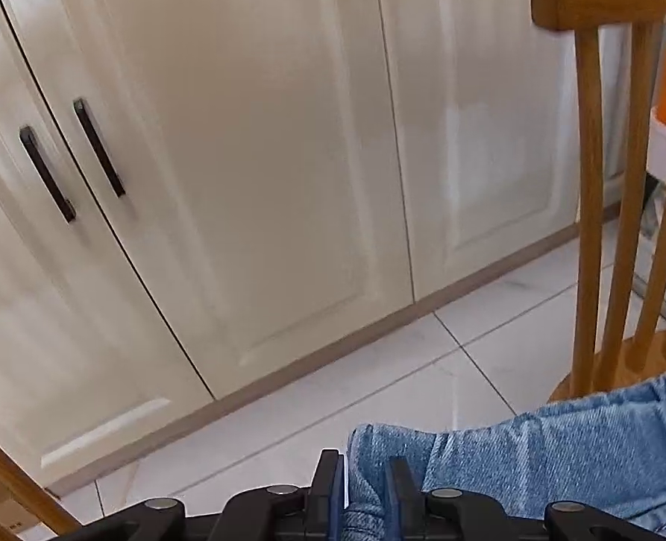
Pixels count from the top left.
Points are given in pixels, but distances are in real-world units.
As the crow flies, the point at (111, 358) to the point at (60, 212) is 0.28 meters.
As the crow flies, the point at (208, 26) to the point at (71, 93) is 0.17 meters.
As the crow flies, the point at (394, 316) to the point at (279, 505) is 0.99 meters.
As far as I can tell, the point at (208, 26) is 0.59 meters from the camera.
From the viewpoint of this photo, the point at (71, 93) is 0.56 meters away.
In terms of distance to the camera, between the point at (279, 505) and the point at (60, 212) the larger belongs to the point at (60, 212).
In terms of distance to the camera, between the point at (111, 358) and the point at (394, 316) the larger belongs to the point at (394, 316).
The camera sees the point at (438, 69) at a depth of 0.75 meters.
